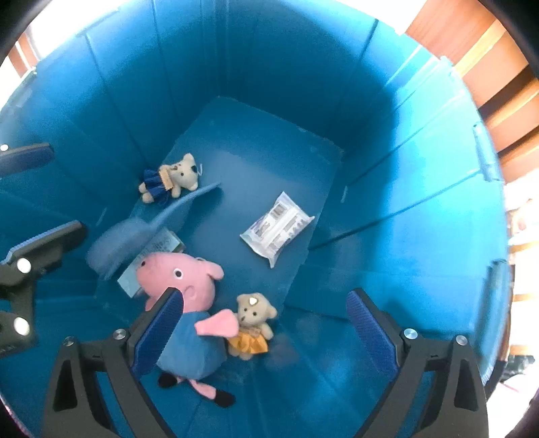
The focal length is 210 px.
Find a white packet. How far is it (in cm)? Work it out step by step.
Position in the image: (285, 221)
Opposite edges: (255, 252), (295, 204)
Apparent span = √((295 - 255)² + (252 - 204)²) = 62 px
Real span ≈ 10.1 cm
Distance from the camera = focal length · real span / apparent span = 210 · 10.1 / 62 = 34.2 cm
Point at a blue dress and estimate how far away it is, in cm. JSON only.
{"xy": [189, 354], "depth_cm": 20.1}
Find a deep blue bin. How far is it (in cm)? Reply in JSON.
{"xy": [320, 134], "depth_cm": 37.1}
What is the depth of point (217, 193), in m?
0.330
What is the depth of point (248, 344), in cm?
25.1
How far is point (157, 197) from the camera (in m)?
0.302
